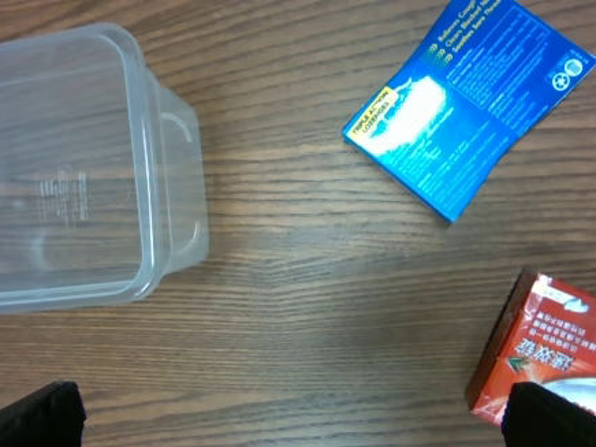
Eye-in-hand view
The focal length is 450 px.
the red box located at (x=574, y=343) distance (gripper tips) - 20 cm.
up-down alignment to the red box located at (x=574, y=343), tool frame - Down: 7 cm.
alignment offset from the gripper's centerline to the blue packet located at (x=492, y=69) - Right: 11 cm; up: 6 cm.
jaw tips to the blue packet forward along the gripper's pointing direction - 18 cm.
